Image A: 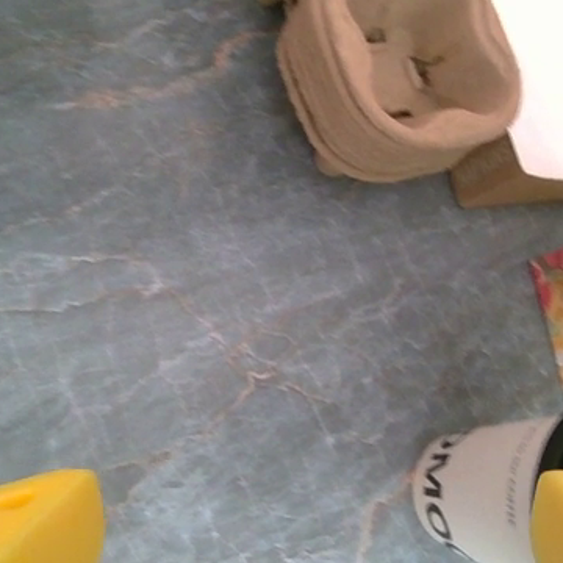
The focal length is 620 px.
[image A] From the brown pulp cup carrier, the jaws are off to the left as seen in the photo.
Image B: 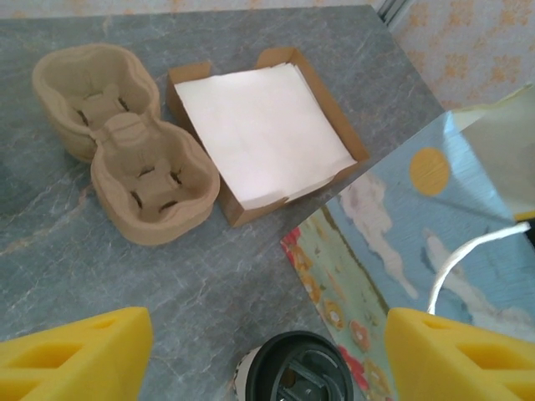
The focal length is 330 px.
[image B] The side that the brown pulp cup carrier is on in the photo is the left.
